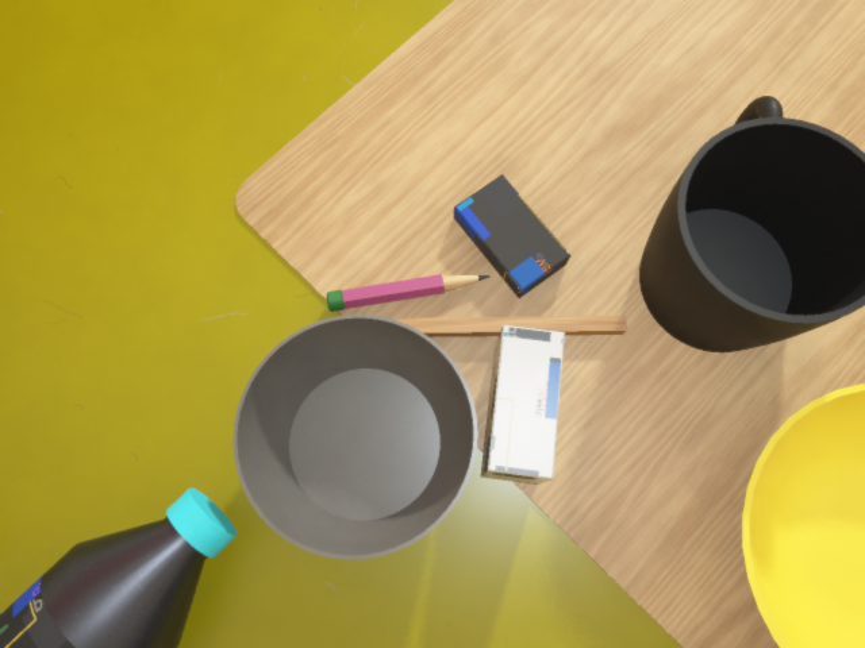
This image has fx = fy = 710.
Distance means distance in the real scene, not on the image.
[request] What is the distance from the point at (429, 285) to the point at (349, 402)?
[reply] About 7.3 cm
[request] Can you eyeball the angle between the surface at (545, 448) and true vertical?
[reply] About 90°
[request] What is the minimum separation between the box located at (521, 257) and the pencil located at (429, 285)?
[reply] About 0.6 cm
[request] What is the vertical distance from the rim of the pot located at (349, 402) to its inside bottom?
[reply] About 4.5 cm
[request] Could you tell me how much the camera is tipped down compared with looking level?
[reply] About 75°
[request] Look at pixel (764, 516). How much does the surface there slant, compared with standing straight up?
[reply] About 46°
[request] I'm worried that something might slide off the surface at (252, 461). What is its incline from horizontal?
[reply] About 76°
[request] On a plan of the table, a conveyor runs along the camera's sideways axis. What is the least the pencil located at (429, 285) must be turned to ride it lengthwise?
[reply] About 10°
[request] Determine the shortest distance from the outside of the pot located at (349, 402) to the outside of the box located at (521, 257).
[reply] About 6.2 cm
